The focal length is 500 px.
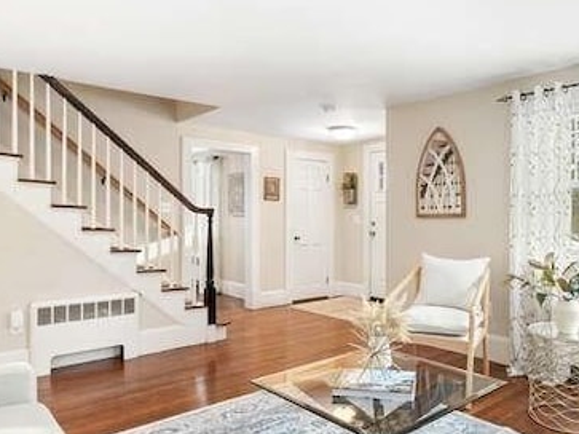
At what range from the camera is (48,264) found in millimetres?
4005

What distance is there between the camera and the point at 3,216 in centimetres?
383

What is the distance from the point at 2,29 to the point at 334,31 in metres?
1.82

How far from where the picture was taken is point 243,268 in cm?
674

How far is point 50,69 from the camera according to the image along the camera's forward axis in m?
3.72

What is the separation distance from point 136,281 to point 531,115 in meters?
3.35

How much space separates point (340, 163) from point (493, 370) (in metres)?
3.92

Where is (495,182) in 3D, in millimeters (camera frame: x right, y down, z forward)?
(1601, -266, 3735)

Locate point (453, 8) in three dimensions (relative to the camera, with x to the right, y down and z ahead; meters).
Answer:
(0.81, -1.02, 2.36)

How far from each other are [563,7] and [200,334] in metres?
3.80

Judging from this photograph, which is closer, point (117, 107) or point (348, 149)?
point (117, 107)

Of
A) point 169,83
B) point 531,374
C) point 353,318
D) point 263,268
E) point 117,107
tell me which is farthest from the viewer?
point 263,268

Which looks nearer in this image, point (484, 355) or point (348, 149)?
point (484, 355)

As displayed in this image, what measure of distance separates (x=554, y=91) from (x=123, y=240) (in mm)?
3760

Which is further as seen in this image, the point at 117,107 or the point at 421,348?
the point at 117,107

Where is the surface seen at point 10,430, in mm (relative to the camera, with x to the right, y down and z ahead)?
(-930, 718, 1862)

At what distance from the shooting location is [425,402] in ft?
6.32

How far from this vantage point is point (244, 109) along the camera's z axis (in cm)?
482

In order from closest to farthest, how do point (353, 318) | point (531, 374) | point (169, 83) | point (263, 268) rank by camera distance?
point (353, 318) < point (531, 374) < point (169, 83) < point (263, 268)

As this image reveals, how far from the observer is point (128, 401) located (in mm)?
3295

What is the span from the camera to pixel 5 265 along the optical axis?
12.6 ft

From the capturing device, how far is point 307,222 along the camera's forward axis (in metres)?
6.71

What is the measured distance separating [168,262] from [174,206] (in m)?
0.53
